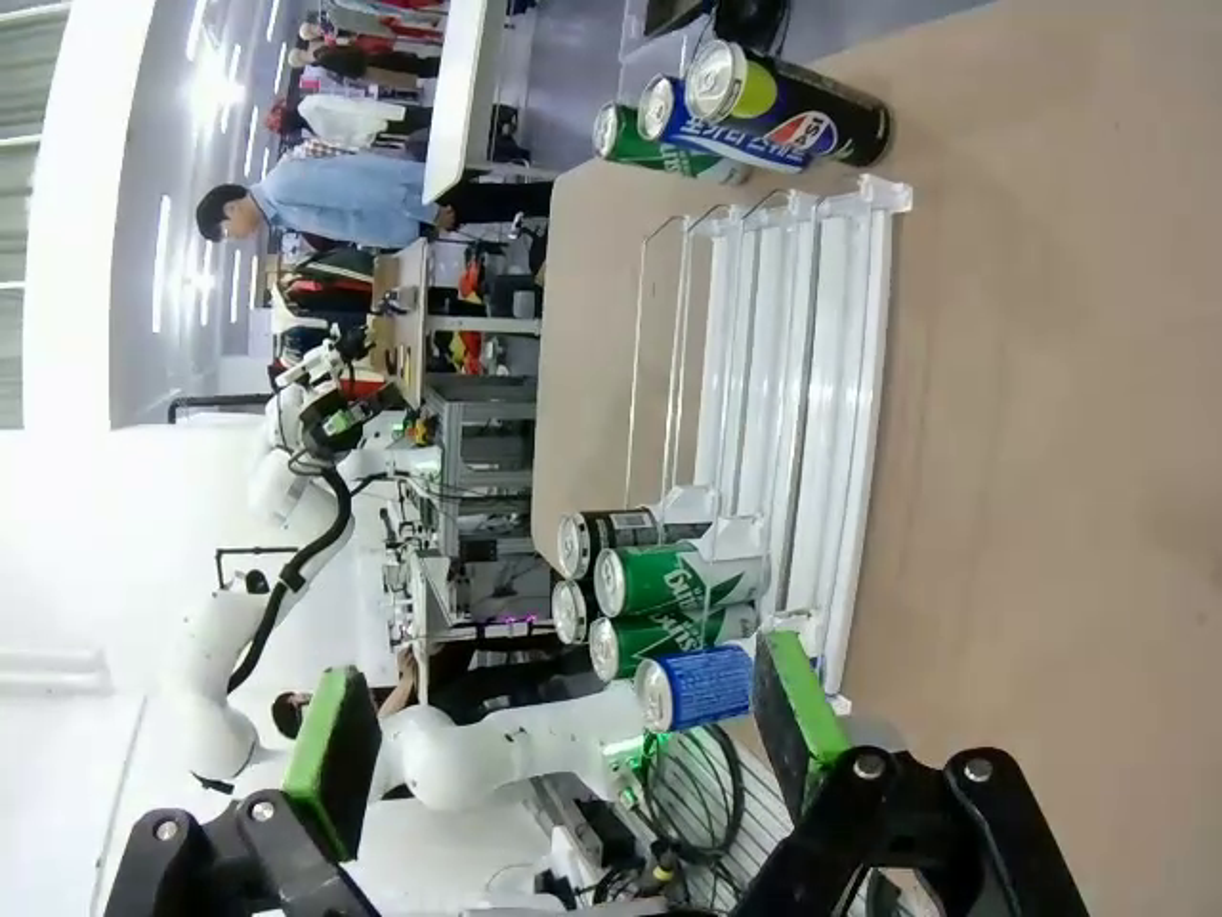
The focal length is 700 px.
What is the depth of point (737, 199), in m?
0.593
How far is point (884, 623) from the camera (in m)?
0.447
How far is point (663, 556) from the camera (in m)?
0.515
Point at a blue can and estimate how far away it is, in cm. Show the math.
Location: (694, 688)
Edge pixels: (690, 653), (702, 723)
Size in pixels = √((702 − 690)² + (723 − 653)²) = 71 px
True size ≈ 4.8 cm
Depth = focal length × true size / size in pixels = 700 × 4.8 / 71 = 47.3 cm
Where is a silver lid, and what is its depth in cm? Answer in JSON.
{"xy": [655, 109], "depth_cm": 46.1}
